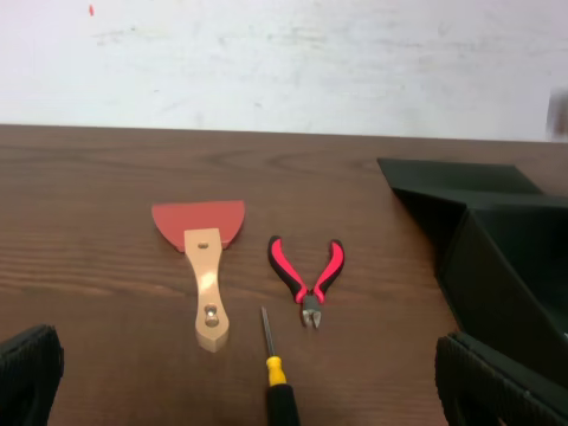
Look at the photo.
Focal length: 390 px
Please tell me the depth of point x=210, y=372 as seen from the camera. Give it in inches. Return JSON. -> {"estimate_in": 10.5}
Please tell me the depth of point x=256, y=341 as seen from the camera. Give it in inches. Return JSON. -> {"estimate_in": 11.5}
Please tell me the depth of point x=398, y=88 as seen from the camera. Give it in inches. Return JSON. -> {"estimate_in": 23.3}
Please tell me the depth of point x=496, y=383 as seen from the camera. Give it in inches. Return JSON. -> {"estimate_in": 3.0}
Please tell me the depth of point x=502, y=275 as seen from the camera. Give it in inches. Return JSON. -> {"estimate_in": 10.9}
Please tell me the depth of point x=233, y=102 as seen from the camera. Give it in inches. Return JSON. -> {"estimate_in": 23.0}
